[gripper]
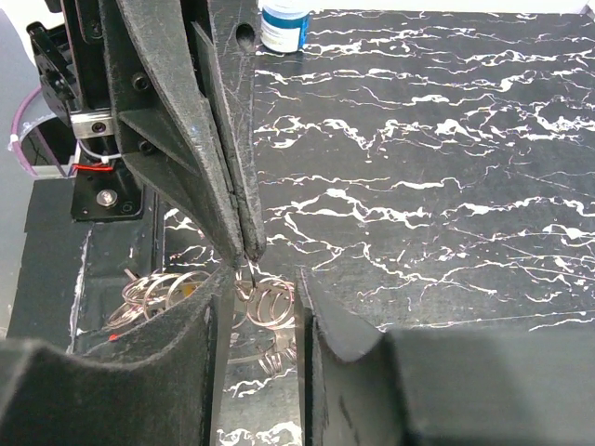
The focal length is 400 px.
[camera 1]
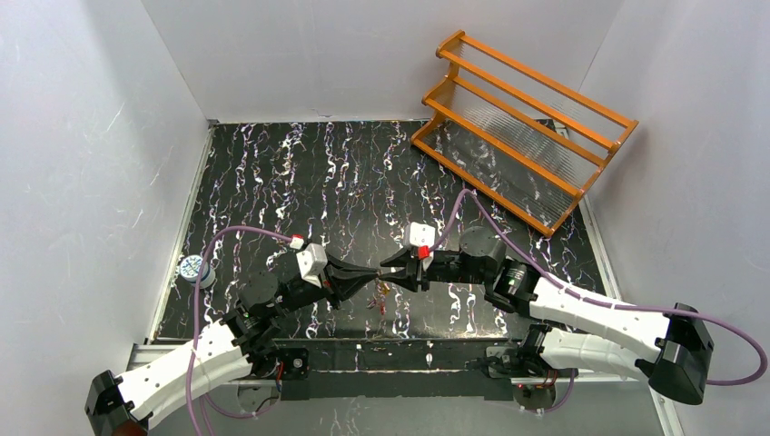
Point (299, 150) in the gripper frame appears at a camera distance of 47 cm.
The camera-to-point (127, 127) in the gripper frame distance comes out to 16 cm.
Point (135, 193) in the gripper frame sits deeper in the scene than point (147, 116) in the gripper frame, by 25 cm.
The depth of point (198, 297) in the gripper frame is 11 cm.
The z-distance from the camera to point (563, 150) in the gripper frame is 53 cm.
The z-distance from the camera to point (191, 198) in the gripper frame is 16 cm.
